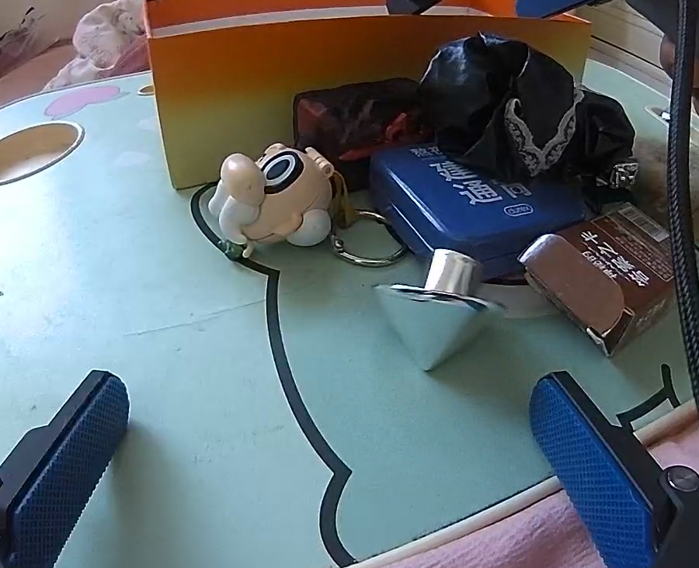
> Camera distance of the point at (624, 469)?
Approximately 7.2 centimetres
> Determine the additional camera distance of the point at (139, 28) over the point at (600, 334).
Approximately 48.4 centimetres
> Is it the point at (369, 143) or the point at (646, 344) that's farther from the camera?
The point at (369, 143)
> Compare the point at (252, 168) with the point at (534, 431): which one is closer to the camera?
The point at (534, 431)
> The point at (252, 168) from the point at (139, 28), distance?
Approximately 64.6 centimetres
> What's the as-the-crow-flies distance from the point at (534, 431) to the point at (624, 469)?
Approximately 4.0 centimetres
